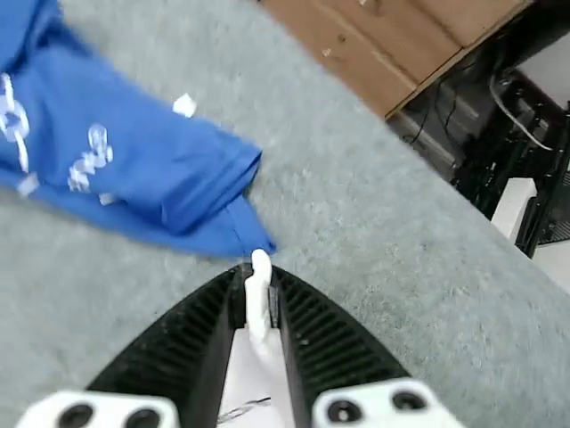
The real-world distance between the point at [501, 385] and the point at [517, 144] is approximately 94.9 centimeters.
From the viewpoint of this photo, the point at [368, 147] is 38.6 centimeters away.
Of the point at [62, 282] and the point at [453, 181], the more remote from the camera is the point at [453, 181].
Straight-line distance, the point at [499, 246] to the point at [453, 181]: 86.1 centimeters.
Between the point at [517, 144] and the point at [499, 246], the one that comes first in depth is the point at [499, 246].
